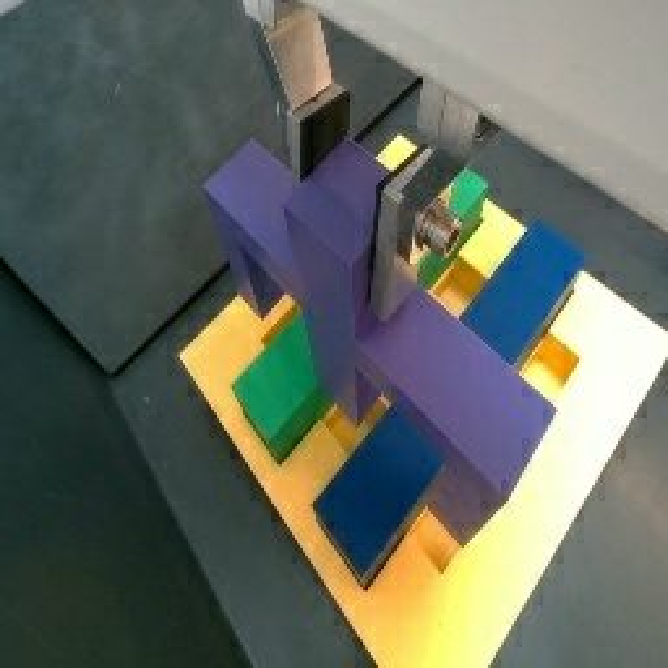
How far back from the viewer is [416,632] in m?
0.204

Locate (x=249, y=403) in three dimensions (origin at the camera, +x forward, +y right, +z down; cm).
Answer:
(23.7, -4.4, 2.9)

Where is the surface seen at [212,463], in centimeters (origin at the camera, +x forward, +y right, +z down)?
(31.2, -8.7, 7.2)

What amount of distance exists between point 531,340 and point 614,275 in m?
0.163

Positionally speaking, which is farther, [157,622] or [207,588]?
[207,588]

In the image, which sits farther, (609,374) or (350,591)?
(609,374)

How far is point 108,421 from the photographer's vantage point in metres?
0.313

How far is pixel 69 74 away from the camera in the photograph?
319mm

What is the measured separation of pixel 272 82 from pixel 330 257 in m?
0.045

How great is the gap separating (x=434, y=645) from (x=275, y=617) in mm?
109

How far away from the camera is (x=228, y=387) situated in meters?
0.275

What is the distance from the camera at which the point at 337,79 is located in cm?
41.4

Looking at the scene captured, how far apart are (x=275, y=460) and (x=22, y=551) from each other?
0.414 feet

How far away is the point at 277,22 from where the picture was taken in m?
0.115

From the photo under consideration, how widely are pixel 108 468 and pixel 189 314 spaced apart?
12.9 cm

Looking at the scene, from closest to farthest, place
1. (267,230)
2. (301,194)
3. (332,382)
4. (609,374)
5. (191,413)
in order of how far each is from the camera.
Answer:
(301,194), (267,230), (332,382), (609,374), (191,413)

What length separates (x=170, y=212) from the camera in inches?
14.05

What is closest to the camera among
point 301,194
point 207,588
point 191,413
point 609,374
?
point 301,194

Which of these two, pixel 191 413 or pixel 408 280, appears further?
pixel 191 413

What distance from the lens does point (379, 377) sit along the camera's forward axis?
153 mm

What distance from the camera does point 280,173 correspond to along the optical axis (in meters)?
0.190

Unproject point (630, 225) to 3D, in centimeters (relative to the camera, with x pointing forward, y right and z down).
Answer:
(35.2, 26.5, -7.3)

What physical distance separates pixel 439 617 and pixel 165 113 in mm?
349
